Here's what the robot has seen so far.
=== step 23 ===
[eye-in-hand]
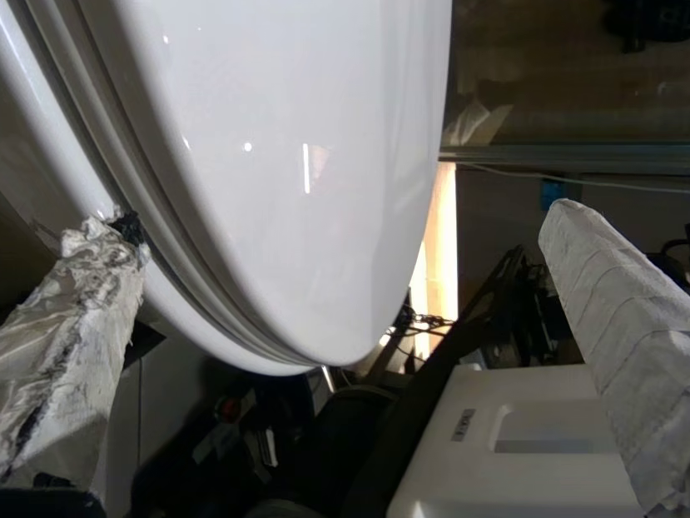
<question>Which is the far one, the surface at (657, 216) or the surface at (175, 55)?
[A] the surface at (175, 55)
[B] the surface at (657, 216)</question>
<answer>[B] the surface at (657, 216)</answer>
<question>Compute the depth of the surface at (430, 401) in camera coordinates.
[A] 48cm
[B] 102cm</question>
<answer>[A] 48cm</answer>
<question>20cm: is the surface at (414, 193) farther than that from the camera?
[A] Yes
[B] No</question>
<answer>[A] Yes</answer>
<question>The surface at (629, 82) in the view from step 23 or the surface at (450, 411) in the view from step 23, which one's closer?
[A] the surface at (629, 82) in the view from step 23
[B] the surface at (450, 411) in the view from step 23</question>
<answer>[B] the surface at (450, 411) in the view from step 23</answer>
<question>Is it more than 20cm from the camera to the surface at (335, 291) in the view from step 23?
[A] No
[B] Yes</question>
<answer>[B] Yes</answer>
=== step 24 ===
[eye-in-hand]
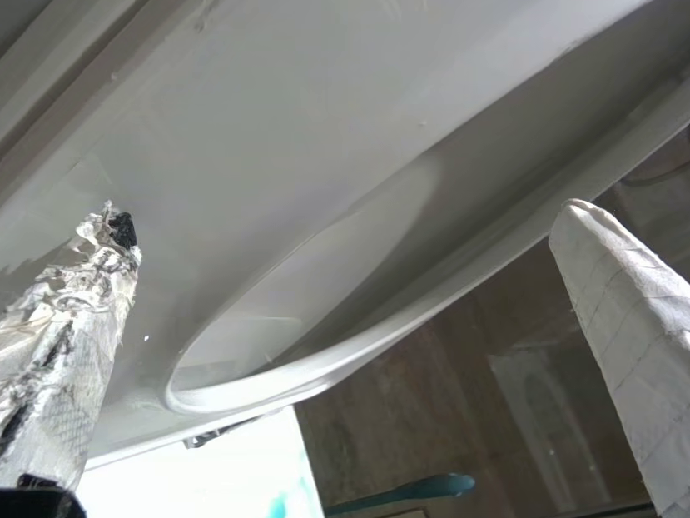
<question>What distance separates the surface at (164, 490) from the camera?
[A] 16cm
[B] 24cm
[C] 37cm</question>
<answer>[C] 37cm</answer>
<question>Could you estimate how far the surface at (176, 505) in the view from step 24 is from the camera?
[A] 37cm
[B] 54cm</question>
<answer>[A] 37cm</answer>
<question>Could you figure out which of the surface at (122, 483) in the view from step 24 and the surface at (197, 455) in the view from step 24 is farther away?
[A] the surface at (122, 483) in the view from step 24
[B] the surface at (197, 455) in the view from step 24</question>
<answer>[B] the surface at (197, 455) in the view from step 24</answer>
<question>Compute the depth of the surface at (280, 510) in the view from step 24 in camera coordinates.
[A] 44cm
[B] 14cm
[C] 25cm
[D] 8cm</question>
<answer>[A] 44cm</answer>
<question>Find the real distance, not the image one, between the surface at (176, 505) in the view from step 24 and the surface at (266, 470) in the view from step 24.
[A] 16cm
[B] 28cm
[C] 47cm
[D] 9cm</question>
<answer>[D] 9cm</answer>
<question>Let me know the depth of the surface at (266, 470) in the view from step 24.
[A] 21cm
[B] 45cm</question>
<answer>[B] 45cm</answer>
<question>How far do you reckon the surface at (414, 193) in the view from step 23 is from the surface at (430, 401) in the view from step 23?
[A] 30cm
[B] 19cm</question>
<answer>[B] 19cm</answer>
